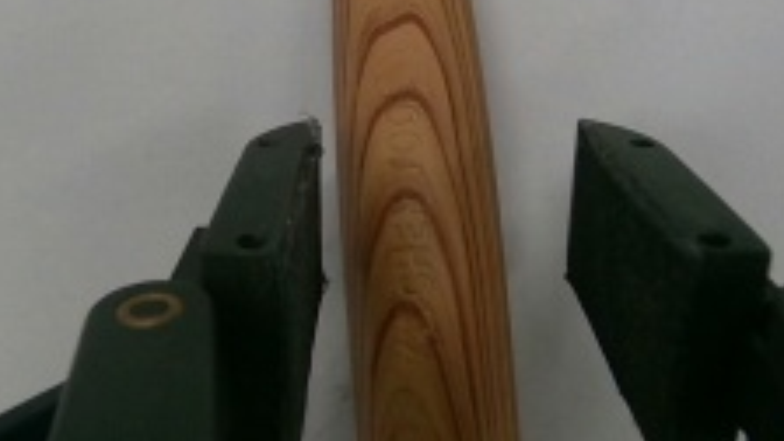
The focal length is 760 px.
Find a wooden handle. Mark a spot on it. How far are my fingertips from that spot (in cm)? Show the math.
Where the fingertips would meet: at (432, 190), depth ≈ 11.4 cm
Wooden handle: at (421, 236), depth ≈ 9.1 cm
Ahead = object depth - fingertip depth = 9.1 - 11.4 = -2.3 cm
Right of the fingertips ≈ -0.3 cm
Down from the fingertips ≈ 0.4 cm
Total distance = √(ahead² + right² + down²) = √((-2.3)² + (-0.3)² + 0.4²) = 2.4 cm
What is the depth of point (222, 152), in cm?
12.6
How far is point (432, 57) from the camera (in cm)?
9.6
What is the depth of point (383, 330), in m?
0.091
